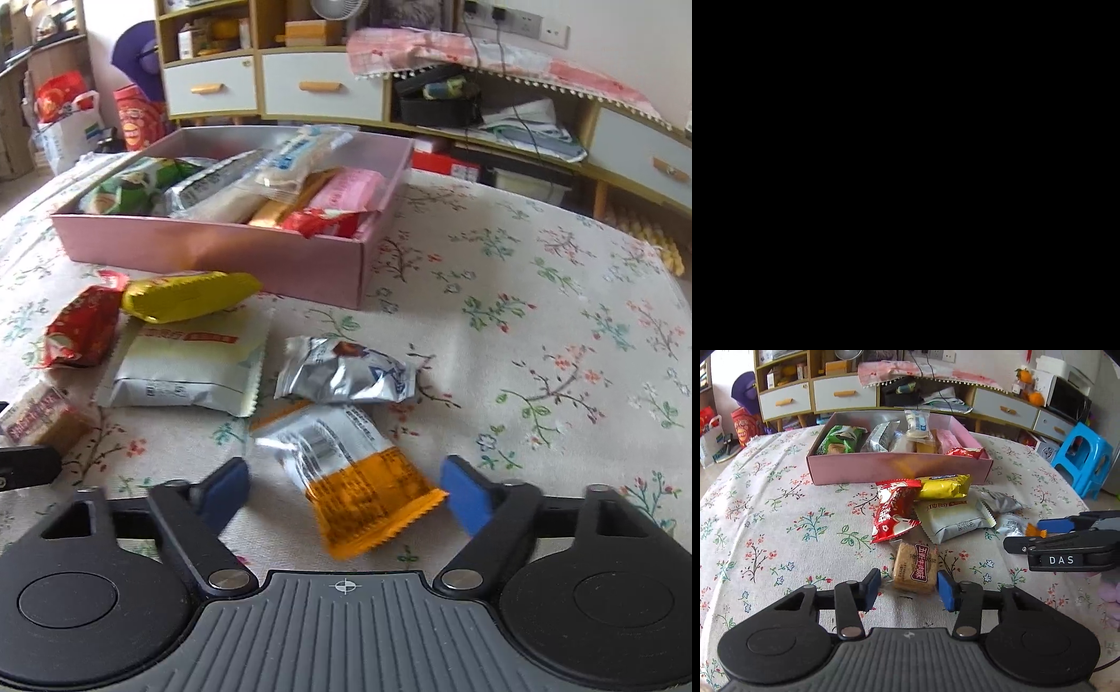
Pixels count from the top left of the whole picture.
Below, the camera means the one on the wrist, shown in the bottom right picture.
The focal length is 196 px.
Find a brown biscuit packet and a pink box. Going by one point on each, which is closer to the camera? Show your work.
Brown biscuit packet: at (914, 567), depth: about 15.4 cm
Pink box: at (863, 470), depth: about 23.6 cm
Compare the depths: 15.4 < 23.6
Answer: brown biscuit packet
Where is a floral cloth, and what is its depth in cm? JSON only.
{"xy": [779, 521], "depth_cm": 19.7}
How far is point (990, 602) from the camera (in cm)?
8.8
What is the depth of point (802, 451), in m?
0.307
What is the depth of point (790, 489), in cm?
23.6
